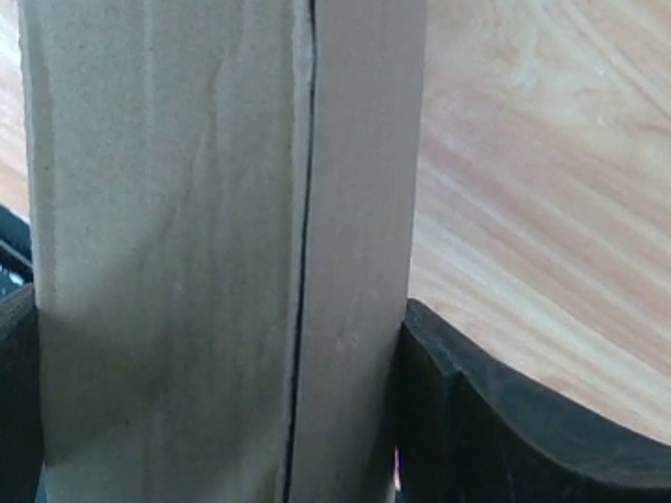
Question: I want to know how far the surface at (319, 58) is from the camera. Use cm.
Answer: 11.5 cm

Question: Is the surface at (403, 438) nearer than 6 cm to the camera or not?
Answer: no

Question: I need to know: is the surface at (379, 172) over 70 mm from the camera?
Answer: yes

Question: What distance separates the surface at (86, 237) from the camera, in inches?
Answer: 4.8 in

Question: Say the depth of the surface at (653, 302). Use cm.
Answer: 33.9 cm

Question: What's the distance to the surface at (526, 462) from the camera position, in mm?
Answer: 74 mm

